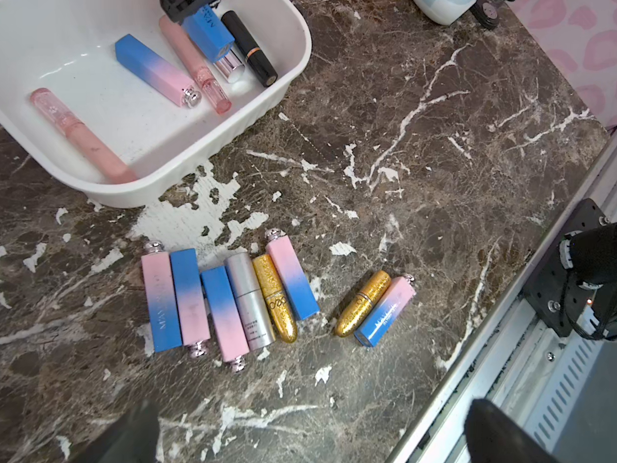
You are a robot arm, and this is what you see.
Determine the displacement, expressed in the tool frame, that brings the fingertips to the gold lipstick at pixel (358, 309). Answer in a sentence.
You'd move 4.2 centimeters to the right, 11.3 centimeters down and 17.8 centimeters forward.

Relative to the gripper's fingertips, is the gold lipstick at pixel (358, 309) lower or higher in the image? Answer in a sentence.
In the image, the gold lipstick at pixel (358, 309) appears higher than the gripper's fingertips.

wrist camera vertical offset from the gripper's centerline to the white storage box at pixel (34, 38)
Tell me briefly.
Target offset 9.4 centimeters up.

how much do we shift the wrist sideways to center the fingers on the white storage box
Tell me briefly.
Approximately 21.9 centimeters to the left.

